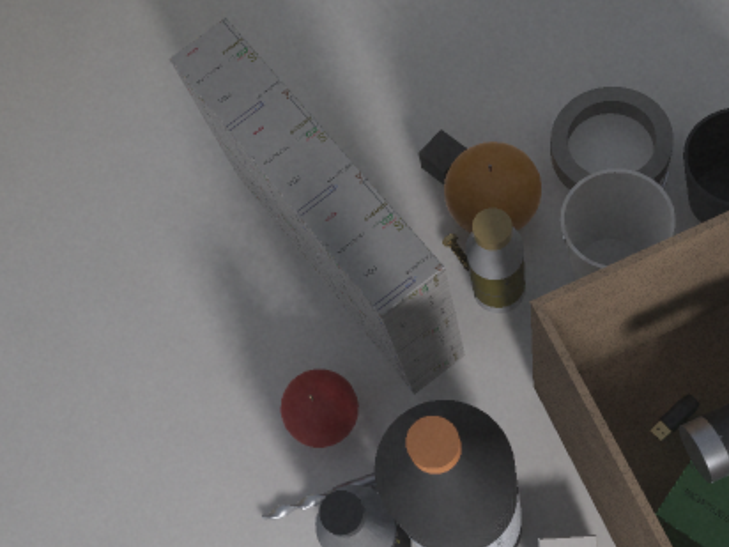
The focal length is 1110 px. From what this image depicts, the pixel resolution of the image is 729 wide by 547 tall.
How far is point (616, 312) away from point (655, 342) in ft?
0.43

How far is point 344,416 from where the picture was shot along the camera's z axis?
0.91 meters

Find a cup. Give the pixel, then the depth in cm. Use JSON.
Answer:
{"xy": [614, 218], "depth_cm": 94.7}

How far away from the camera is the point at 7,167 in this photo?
110.3 cm

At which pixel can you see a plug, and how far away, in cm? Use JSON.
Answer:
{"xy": [675, 416], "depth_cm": 91.0}

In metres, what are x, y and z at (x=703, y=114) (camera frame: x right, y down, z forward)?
(0.303, -0.143, 1.011)

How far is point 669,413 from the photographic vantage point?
912 millimetres

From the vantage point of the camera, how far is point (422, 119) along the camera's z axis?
1.05 m

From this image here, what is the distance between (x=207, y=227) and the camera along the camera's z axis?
1046mm

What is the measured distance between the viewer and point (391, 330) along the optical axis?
2.612 ft

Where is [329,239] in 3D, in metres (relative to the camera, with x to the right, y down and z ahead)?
(-0.025, -0.024, 0.786)

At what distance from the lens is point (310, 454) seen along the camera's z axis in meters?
0.95

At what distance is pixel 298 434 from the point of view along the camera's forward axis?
3.005ft

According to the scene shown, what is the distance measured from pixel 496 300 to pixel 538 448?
12.7 cm
